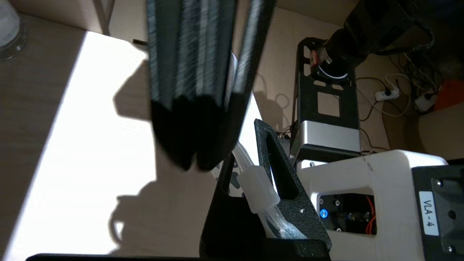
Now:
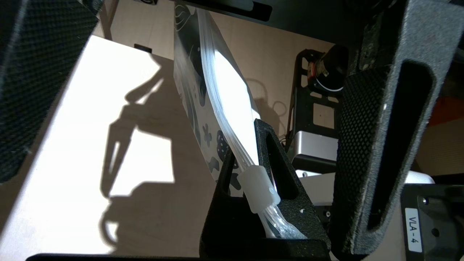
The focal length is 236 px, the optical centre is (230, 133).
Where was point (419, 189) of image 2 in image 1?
[433, 171]
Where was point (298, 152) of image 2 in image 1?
[304, 142]
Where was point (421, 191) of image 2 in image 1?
[435, 173]
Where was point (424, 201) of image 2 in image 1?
[438, 183]
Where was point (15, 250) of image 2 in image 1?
[26, 250]
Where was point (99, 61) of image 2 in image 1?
[98, 58]
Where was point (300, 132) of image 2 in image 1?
[305, 122]
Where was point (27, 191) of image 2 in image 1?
[34, 192]
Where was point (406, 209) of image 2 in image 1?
[420, 193]
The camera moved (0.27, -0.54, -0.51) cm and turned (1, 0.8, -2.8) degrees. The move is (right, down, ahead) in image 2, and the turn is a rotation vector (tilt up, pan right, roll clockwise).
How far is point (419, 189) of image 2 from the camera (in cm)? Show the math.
In image 1: (433, 171)
Lens distortion: too large to triangulate
Depth by eye ≈ 23.7 cm
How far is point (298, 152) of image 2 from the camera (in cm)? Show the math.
In image 1: (304, 142)
Lens distortion: small
With the camera's turn undone = (304, 142) rotated by (-1, -0.8, 2.8) degrees = (300, 150)
Disparity in x = 300 − 298 = 2 px, too small to triangulate
Depth by eye ≈ 48.3 cm
